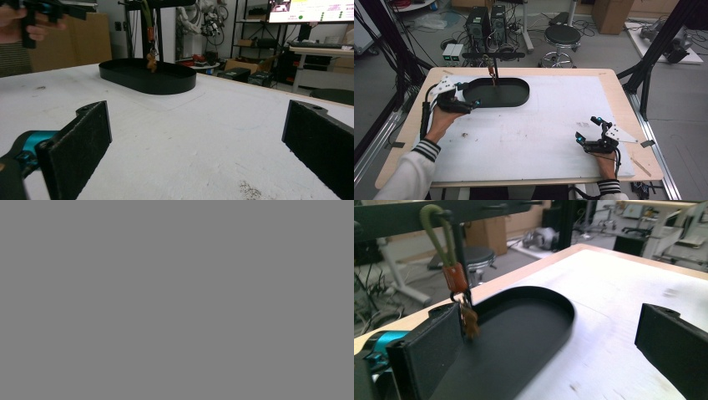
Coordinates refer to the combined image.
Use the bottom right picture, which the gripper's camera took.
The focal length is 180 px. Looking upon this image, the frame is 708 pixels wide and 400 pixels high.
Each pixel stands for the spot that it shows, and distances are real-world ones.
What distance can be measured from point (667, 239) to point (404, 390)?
2.36 m

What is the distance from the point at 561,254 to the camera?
670mm

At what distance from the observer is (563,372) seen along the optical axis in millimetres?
241

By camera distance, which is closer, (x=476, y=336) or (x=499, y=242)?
(x=476, y=336)

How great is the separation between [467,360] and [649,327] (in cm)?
23.4

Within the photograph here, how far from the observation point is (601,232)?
11.429 feet

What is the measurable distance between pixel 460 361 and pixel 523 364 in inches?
3.51

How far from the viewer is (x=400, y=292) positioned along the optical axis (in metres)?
1.64

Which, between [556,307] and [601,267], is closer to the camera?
[556,307]

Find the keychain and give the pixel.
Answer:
[457, 279]

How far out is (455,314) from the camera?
0.08 metres

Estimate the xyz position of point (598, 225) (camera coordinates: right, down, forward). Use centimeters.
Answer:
(133.9, -147.6, 355.9)

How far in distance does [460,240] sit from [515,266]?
6.539ft

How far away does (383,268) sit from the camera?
1971 mm

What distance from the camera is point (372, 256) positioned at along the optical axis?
2.04m

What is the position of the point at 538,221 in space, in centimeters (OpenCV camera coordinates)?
(12.2, -138.9, 318.2)

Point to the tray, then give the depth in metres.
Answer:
(521, 325), 0.317 metres

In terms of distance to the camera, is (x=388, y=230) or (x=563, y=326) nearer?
(x=388, y=230)

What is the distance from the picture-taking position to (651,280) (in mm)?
464
